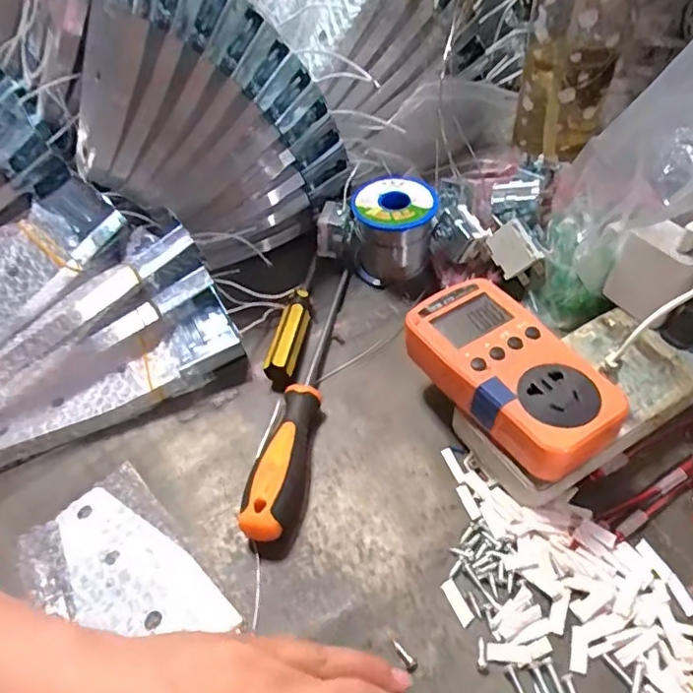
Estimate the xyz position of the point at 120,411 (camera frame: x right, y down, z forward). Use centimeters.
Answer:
(-15.0, 4.3, 37.4)

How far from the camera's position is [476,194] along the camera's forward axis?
0.461m

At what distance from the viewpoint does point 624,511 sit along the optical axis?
0.321 metres

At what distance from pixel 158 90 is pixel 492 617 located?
0.373 meters

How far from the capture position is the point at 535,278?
1.410 feet

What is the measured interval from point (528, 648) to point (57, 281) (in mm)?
367

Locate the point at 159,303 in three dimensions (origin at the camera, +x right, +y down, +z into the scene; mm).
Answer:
(-131, -30, 396)

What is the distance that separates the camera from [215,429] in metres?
0.379

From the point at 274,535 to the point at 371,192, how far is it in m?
0.270

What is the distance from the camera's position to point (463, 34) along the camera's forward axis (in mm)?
502

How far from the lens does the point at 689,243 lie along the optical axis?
0.333 m

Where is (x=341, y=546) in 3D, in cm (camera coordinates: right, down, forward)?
(-0.3, 11.4, 32.2)

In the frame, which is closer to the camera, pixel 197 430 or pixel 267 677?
pixel 267 677

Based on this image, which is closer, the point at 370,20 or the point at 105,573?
the point at 105,573

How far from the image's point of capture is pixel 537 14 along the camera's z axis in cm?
45.3

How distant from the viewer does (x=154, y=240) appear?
1.255ft

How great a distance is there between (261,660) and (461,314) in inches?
8.52

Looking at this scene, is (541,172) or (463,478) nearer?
(463,478)

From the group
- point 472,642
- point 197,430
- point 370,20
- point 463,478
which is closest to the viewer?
point 472,642

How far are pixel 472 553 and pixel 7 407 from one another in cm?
30.9

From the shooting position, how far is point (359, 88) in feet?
1.546

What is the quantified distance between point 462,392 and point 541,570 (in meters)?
0.103

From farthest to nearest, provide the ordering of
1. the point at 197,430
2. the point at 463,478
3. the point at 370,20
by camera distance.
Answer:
the point at 370,20 → the point at 197,430 → the point at 463,478
